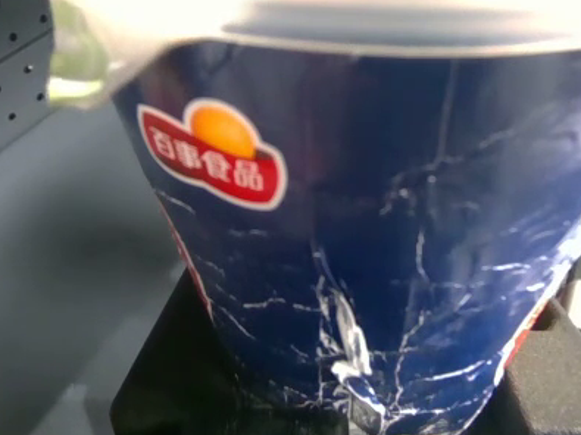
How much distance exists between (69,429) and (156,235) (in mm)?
118

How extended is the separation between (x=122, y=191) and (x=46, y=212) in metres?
0.048

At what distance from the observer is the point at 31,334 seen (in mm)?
270

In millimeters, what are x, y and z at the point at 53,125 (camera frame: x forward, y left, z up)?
(359, 172, 67)

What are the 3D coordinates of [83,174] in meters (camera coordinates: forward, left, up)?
(0.337, 0.141, 0.030)

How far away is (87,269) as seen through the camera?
11.65 inches

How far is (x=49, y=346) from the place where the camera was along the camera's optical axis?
0.879 ft

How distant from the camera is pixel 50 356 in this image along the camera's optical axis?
0.869 feet

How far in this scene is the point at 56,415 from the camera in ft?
0.813

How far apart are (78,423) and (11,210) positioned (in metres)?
0.147

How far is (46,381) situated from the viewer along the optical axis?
25.7 cm

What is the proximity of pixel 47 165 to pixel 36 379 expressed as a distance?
149 mm

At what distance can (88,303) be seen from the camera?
0.284 m

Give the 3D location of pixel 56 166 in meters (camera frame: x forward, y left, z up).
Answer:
(0.339, 0.160, 0.035)

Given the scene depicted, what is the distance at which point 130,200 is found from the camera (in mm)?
329

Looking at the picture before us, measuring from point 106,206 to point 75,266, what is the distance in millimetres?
46

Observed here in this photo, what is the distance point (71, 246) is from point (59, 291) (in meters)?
0.031

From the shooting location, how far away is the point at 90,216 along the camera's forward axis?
0.318m
